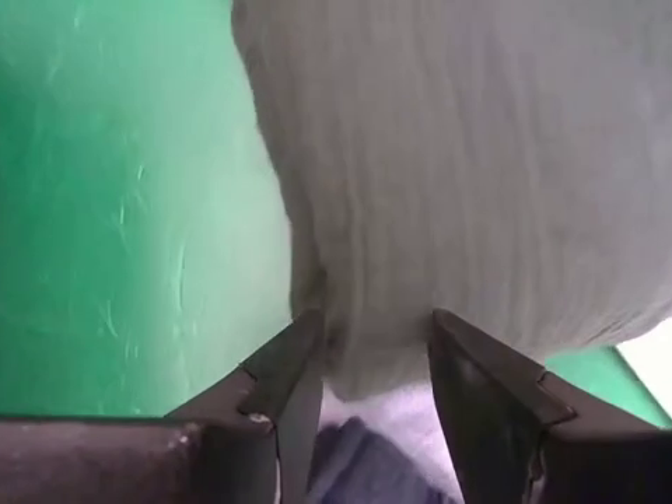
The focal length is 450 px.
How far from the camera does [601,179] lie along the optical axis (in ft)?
0.581

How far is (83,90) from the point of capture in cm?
22.2

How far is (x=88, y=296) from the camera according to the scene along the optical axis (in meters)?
0.209

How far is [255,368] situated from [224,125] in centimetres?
16.9

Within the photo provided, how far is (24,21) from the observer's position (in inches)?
8.96

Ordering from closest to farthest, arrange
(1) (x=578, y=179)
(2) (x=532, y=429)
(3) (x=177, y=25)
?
(2) (x=532, y=429), (1) (x=578, y=179), (3) (x=177, y=25)

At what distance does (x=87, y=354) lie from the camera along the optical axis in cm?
20.5

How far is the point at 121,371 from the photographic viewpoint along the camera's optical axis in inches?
8.04

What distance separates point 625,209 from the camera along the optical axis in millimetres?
177

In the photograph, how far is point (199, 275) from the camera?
0.686 ft

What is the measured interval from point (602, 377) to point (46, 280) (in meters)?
0.256

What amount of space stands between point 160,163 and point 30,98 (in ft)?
0.253

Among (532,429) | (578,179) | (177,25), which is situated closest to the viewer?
(532,429)

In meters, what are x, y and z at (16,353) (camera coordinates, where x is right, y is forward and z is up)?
(-0.150, 0.206, -0.048)

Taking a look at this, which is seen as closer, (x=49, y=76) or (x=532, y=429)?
(x=532, y=429)

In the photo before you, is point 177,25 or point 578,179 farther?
point 177,25

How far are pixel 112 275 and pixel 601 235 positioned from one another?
21.0 cm

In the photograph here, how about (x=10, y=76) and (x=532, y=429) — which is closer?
(x=532, y=429)

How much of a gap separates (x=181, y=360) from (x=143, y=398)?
0.95 inches

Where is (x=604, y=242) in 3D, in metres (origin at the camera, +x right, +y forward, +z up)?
(0.102, 0.174, 0.003)

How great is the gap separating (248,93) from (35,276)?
0.441 feet

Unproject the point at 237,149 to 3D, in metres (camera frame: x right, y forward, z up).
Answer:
(-0.047, 0.216, 0.049)

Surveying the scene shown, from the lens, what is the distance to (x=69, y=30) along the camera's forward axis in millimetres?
226
